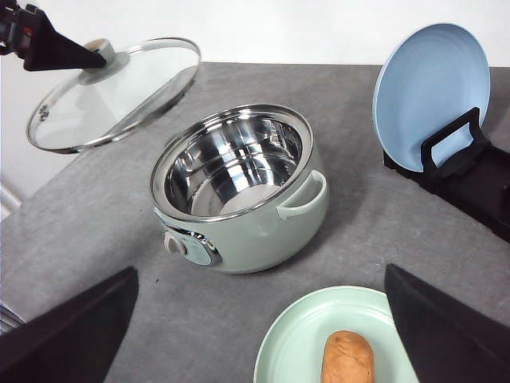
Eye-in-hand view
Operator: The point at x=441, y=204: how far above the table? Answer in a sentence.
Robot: The point at x=441, y=204 is 0 mm above the table.
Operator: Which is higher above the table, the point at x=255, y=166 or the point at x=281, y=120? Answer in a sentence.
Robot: The one that's higher is the point at x=281, y=120.
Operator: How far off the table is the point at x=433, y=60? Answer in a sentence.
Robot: Relative to the table, the height of the point at x=433, y=60 is 140 mm.
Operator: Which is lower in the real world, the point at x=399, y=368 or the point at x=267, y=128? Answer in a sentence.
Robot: The one that's lower is the point at x=399, y=368.
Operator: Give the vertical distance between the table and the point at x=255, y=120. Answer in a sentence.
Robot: The point at x=255, y=120 is 126 mm above the table.
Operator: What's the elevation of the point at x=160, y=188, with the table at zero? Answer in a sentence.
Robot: The point at x=160, y=188 is 127 mm above the table.
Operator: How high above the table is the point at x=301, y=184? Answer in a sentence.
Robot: The point at x=301, y=184 is 121 mm above the table.
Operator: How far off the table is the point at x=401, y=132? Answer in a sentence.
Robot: Relative to the table, the height of the point at x=401, y=132 is 73 mm.
